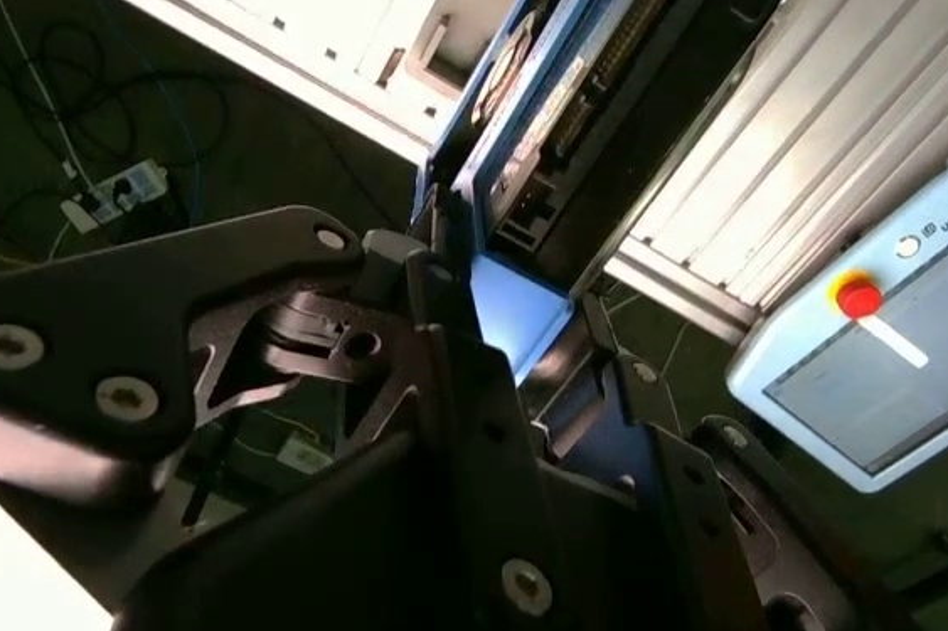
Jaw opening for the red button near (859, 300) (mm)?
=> Something like 30 mm.
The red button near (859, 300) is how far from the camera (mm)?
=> 493 mm, roughly.
